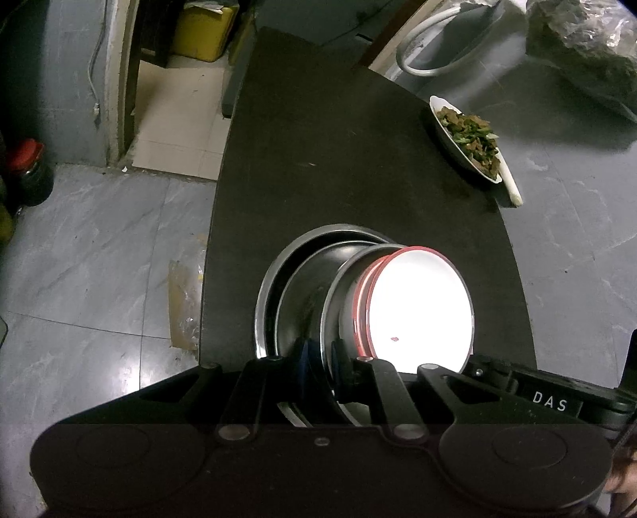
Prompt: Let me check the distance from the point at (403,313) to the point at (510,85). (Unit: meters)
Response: 0.628 meters

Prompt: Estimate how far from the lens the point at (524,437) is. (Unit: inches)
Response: 1.9 inches

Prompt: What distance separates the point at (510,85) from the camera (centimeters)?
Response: 44.7 centimeters

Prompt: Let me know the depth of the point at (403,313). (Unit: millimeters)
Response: 156 millimeters

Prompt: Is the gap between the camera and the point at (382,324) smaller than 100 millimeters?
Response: nope

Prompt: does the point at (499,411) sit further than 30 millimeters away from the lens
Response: yep

